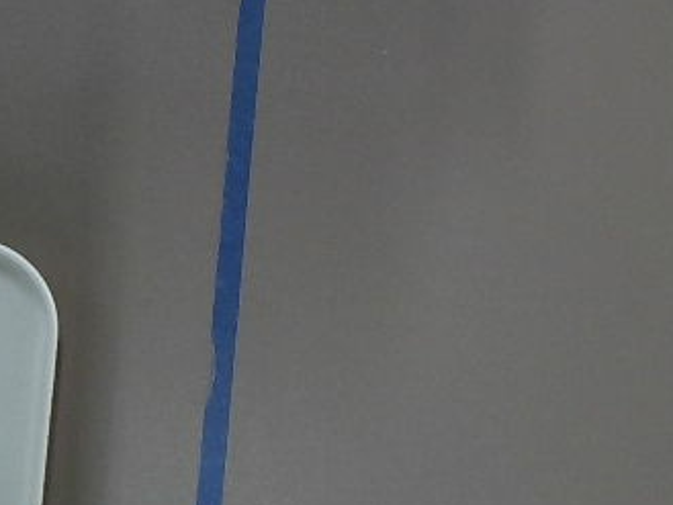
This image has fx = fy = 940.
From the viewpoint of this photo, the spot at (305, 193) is 37 cm away.
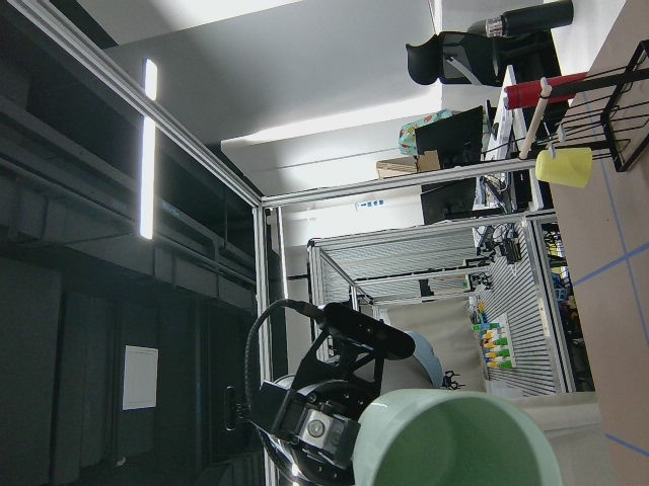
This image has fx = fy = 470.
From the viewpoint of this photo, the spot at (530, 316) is 210 cm away.
